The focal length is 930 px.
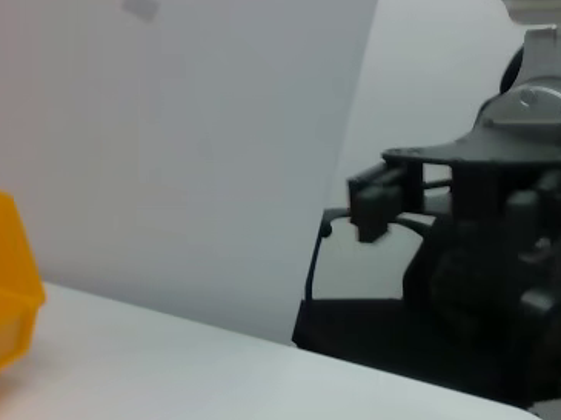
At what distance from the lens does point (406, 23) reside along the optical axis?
2.645 meters

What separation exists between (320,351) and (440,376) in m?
0.243

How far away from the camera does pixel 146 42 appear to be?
2.730 ft

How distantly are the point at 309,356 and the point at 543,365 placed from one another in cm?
130.5

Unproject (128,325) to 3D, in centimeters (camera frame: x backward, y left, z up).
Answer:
(-77.0, 12.6, -9.6)

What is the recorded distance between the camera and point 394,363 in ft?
6.087

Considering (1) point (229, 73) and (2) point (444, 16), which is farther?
(2) point (444, 16)

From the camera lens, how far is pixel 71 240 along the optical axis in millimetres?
866

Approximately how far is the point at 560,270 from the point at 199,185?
4.880 feet

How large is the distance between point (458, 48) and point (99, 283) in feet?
6.458

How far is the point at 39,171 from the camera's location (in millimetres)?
855

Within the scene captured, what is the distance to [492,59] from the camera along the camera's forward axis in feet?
8.695

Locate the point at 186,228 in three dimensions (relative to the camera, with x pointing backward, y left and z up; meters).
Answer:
(-0.861, 0.086, -0.017)

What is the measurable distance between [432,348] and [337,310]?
0.804 ft

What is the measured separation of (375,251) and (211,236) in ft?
6.387

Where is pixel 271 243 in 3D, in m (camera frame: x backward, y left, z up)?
(-0.864, 0.009, -0.031)

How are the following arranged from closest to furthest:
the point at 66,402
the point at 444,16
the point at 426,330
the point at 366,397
the point at 66,402, the point at 366,397, the point at 426,330, the point at 444,16

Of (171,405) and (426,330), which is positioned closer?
(171,405)

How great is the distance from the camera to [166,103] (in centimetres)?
84.1

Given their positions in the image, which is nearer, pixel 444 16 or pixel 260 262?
pixel 260 262

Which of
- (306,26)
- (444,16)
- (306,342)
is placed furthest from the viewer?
(444,16)

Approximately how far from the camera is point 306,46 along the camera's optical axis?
2.726 feet

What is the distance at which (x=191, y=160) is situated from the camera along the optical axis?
849 mm
